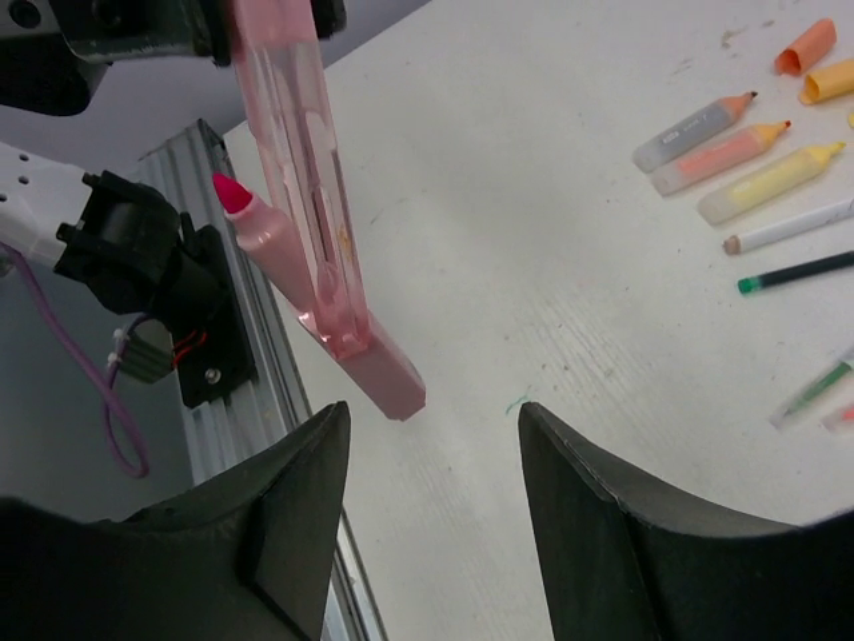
Question: To put the pink highlighter seen at (268,30) where the yellow highlighter seen at (805,163) is, should it go right or left in the photo?
Answer: Right

Question: relative to the camera, is the yellow highlighter seen at (805,163) farther or closer than the pink highlighter seen at (268,30)?
Answer: Farther

